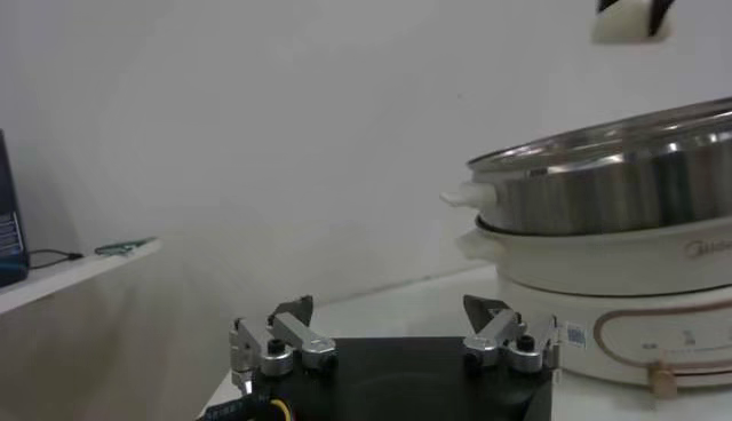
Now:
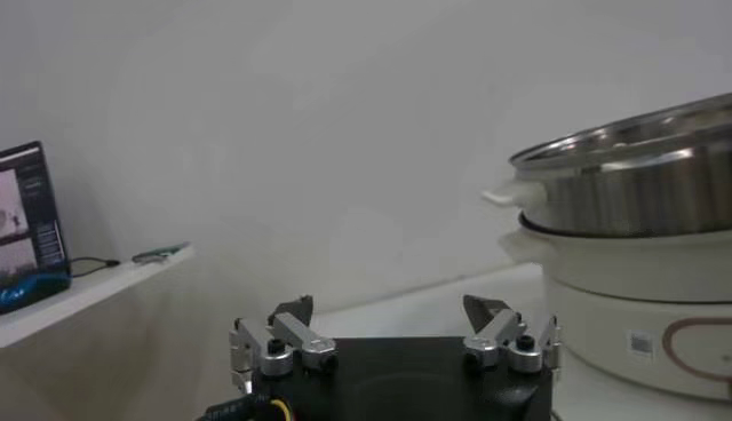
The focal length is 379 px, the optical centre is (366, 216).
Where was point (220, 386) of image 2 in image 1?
[187, 385]
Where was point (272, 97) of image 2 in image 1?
[246, 94]
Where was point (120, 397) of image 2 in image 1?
[78, 394]
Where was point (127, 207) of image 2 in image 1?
[92, 199]
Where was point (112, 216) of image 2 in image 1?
[76, 208]
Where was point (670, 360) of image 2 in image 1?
[600, 350]
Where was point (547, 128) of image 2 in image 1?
[510, 136]
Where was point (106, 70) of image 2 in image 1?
[75, 58]
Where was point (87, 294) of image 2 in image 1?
[46, 283]
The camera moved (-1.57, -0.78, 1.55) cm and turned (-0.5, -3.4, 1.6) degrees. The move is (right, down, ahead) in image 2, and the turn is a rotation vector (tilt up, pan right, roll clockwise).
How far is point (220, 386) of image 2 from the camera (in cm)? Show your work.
In image 1: (187, 385)
Lens distortion: small
Corrected for the turn = (187, 385) rotated by (0.5, 3.4, -1.6) degrees = (219, 381)
Disparity in y = 381 − 386 = -5 px, too small to triangulate
Depth by eye ≈ 81.2 cm
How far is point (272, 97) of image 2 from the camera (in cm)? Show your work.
In image 1: (246, 94)
Lens distortion: small
Corrected for the turn = (246, 94) rotated by (0.5, 3.4, -1.6) degrees = (267, 95)
Disparity in x = 267 − 272 = -5 px, too small to triangulate
Depth by eye ≈ 69.8 cm
